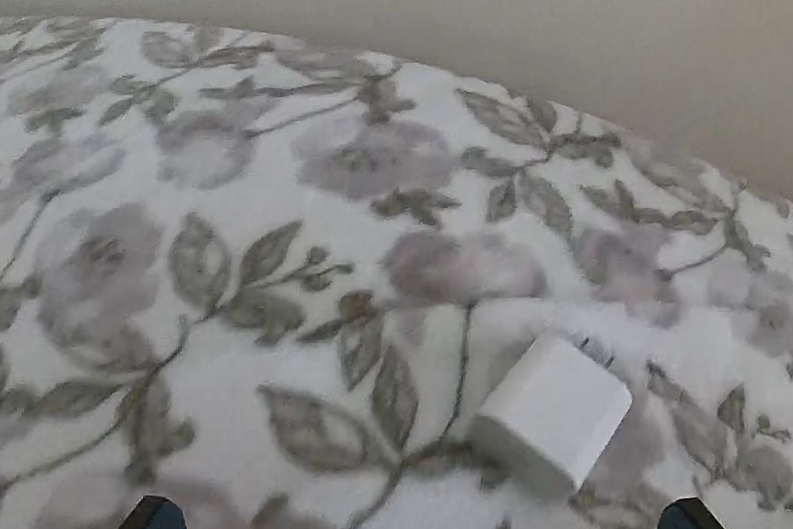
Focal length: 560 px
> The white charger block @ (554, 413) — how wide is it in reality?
1.6 inches
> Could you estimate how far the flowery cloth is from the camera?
8.0 inches
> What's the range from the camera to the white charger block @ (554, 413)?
6.9 inches
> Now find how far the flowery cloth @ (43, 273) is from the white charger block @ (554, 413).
8.5 inches
